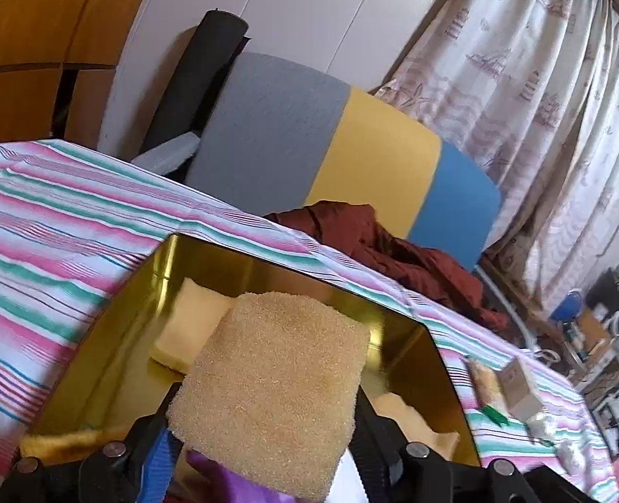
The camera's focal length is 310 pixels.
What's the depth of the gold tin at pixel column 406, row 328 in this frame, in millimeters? Its depth is about 308 millimeters.
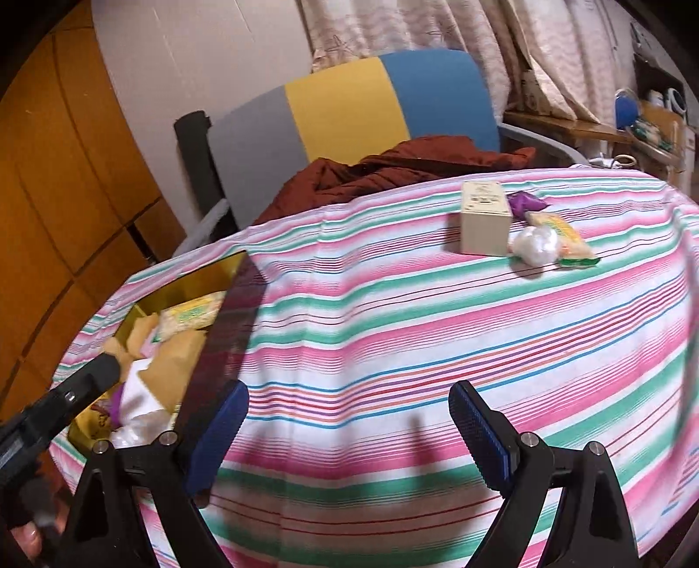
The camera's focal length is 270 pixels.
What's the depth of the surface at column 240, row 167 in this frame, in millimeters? Its depth is about 888 millimeters.
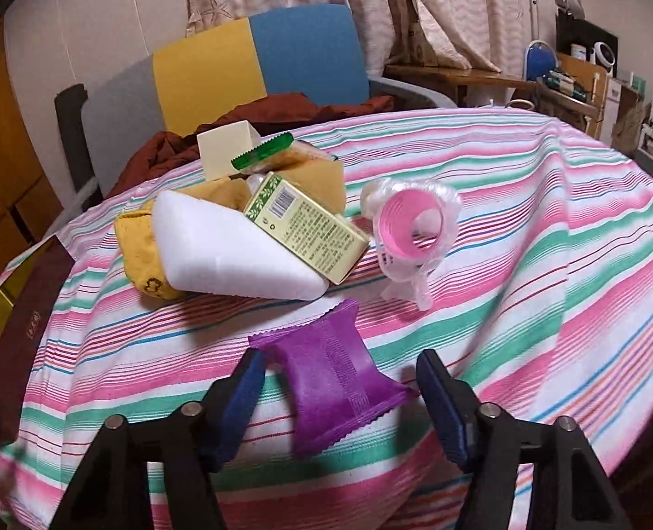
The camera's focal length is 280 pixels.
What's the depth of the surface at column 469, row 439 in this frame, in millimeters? Its depth is about 60 millimeters.
